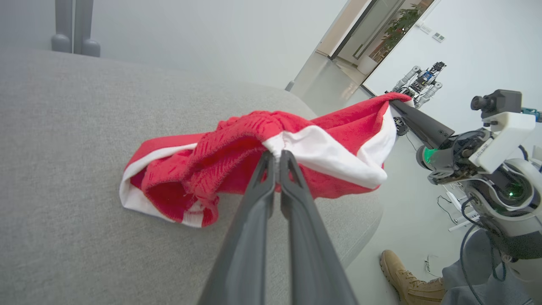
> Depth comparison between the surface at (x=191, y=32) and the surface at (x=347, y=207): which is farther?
the surface at (x=191, y=32)
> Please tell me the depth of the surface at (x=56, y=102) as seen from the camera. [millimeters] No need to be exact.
approximately 238 millimetres
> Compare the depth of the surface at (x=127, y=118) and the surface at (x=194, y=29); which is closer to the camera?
the surface at (x=127, y=118)
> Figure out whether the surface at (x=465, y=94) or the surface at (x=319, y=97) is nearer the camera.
the surface at (x=319, y=97)
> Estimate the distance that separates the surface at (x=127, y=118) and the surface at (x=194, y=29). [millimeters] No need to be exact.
approximately 561 millimetres
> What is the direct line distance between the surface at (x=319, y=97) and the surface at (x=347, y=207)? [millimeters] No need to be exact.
approximately 1875 millimetres
